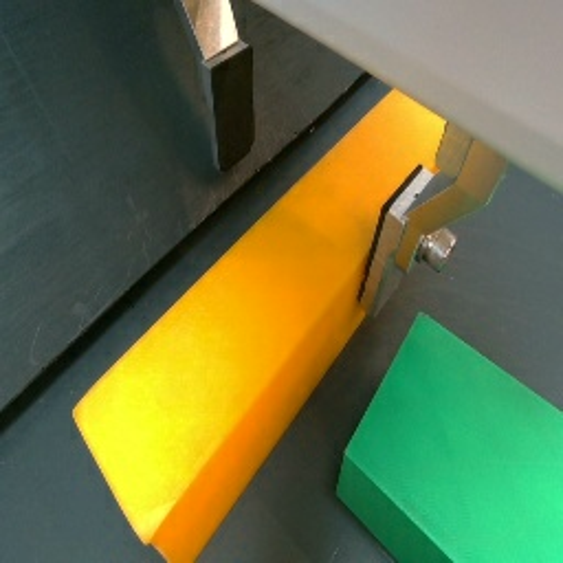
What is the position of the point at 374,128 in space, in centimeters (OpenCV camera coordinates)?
(4.4, -5.1, 15.0)

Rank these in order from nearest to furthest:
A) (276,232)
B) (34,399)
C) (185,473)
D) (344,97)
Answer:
(185,473)
(276,232)
(34,399)
(344,97)

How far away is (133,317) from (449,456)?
0.129m

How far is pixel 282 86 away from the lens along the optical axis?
19.7 centimetres

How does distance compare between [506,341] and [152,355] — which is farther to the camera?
[506,341]

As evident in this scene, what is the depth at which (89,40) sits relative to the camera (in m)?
0.145

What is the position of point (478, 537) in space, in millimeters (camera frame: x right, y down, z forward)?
(48, 45, 81)

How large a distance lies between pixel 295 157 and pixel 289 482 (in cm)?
13.9

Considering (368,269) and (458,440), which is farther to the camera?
(368,269)

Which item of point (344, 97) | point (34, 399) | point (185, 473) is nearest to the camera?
point (185, 473)

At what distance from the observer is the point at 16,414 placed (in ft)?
0.440

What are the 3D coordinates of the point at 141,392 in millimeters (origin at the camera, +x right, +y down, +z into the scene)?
(-35, 22, 91)

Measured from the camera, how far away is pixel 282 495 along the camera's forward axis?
0.379 feet

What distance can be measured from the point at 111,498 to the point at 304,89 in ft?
0.601

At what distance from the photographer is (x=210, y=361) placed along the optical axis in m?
0.096

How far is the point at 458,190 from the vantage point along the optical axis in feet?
0.267

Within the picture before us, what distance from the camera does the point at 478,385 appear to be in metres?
0.099

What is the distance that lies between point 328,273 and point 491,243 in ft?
0.337

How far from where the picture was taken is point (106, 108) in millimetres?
148

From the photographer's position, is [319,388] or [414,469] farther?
[319,388]

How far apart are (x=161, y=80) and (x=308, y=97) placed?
0.289ft

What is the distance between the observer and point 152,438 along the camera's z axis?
3.40 inches

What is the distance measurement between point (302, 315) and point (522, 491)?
6.5 cm
